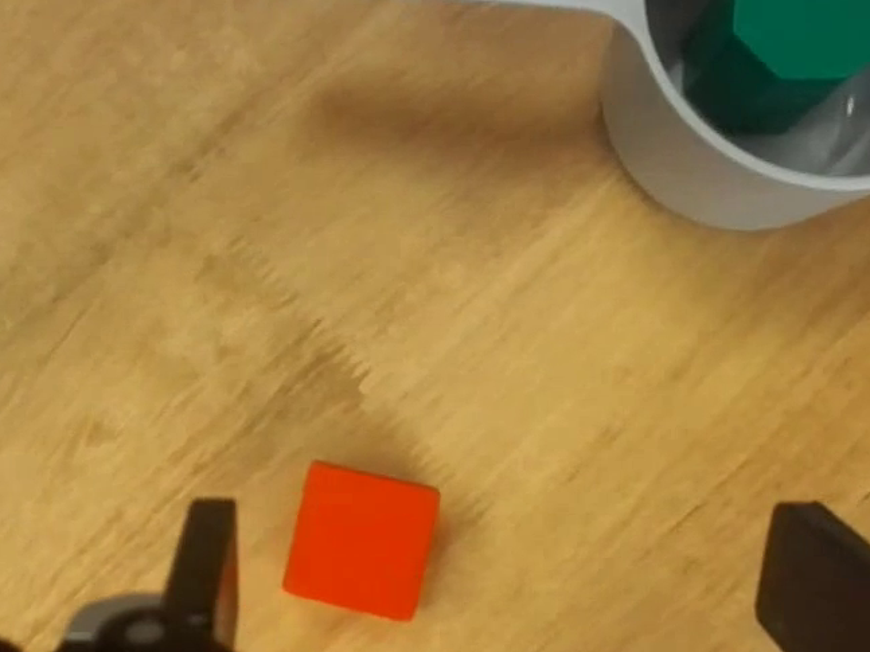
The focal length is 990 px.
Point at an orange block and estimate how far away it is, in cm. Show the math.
Location: (367, 512)
Endpoints: (346, 608), (377, 474)
Size in pixels = √((377 - 346)² + (608 - 474)²) = 138 px
Physical size ≈ 3.3 cm
Depth = focal length · physical size / size in pixels = 990 · 3.3 / 138 = 23.7 cm
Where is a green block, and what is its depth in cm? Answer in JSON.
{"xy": [791, 31], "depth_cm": 23.1}
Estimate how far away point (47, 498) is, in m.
0.268
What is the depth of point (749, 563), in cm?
26.0
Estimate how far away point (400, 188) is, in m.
0.271
